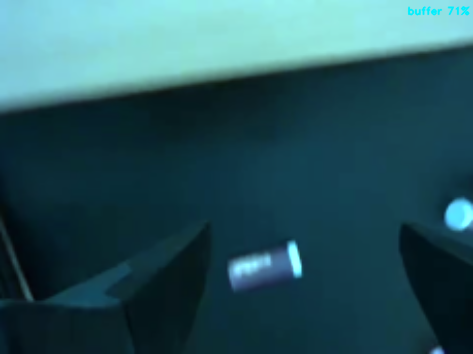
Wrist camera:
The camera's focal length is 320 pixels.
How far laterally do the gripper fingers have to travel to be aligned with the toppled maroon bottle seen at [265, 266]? left by 21 mm
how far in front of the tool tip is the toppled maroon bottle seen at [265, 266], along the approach 143 mm
